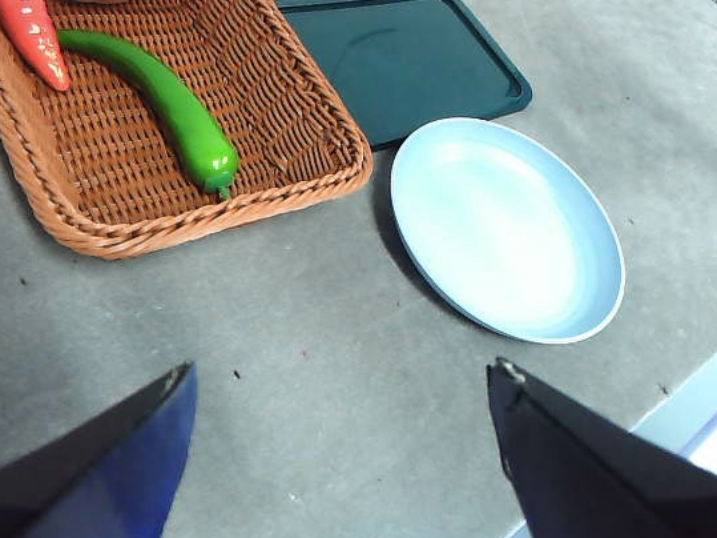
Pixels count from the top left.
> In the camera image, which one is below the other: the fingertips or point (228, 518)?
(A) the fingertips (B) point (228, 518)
(B)
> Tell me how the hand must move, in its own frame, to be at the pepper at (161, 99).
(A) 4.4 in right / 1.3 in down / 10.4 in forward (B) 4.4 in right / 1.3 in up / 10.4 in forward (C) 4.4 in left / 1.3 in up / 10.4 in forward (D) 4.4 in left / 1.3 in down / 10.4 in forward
(C)
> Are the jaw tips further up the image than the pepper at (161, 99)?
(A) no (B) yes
(A)
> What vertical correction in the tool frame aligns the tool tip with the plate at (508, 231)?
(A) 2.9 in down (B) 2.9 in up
(A)
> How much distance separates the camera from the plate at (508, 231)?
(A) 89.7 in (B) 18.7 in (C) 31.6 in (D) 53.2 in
(B)
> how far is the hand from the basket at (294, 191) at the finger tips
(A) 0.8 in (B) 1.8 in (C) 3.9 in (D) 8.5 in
(D)
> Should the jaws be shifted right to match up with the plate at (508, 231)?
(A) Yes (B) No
(A)
